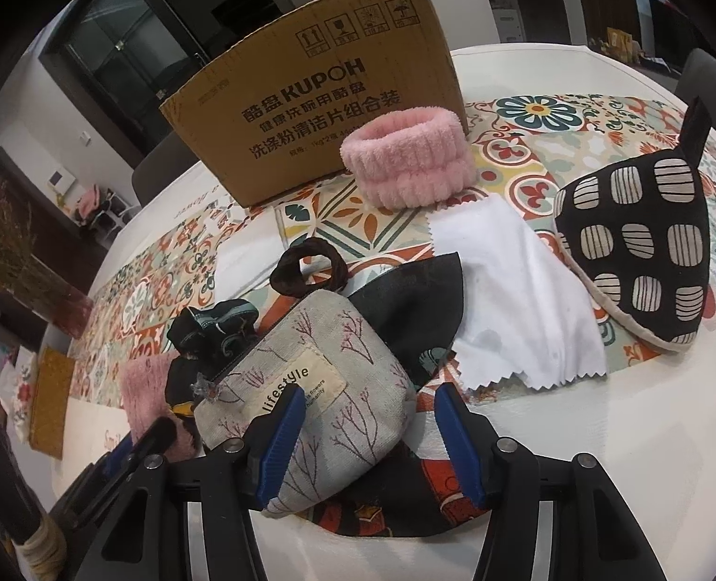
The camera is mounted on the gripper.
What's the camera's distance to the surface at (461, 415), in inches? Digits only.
3
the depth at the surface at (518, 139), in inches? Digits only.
7
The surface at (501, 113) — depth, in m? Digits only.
0.22
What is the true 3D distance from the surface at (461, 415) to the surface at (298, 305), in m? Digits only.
0.08
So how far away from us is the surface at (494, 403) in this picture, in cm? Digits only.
11
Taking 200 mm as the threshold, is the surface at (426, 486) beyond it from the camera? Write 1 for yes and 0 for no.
0
